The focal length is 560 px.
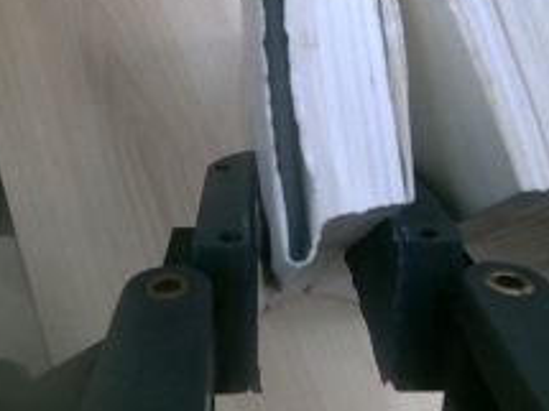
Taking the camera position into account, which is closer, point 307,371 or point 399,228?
point 399,228

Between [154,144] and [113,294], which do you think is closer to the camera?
[113,294]

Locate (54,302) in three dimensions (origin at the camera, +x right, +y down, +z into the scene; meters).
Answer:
(-0.104, 0.046, 0.261)

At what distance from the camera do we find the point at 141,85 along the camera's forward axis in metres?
0.291

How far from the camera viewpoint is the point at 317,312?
26.9 cm

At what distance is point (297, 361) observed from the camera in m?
0.263

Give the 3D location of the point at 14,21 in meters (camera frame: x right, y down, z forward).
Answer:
(-0.145, -0.102, 0.296)

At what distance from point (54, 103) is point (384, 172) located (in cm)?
24.8

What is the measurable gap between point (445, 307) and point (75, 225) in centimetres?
22.6

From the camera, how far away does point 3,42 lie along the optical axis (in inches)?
11.53

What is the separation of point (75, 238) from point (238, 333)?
21.0 cm

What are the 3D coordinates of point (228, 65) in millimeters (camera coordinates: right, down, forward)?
(-25, -76, 296)

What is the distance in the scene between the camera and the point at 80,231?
0.270 m

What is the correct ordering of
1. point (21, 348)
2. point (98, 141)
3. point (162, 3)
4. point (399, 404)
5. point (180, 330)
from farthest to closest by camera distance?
point (21, 348) > point (162, 3) > point (98, 141) > point (399, 404) > point (180, 330)

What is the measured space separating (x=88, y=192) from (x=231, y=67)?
100 millimetres

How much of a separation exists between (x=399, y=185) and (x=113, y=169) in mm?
222

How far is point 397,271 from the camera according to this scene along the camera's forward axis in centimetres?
8.0

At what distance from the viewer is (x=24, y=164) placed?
27.7 centimetres

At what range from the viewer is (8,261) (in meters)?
0.370

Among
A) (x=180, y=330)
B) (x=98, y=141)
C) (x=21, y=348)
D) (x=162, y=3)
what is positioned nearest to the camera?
(x=180, y=330)

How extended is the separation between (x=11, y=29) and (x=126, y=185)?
0.373 ft

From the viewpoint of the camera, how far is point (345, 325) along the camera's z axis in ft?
0.878

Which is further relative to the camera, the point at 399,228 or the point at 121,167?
the point at 121,167
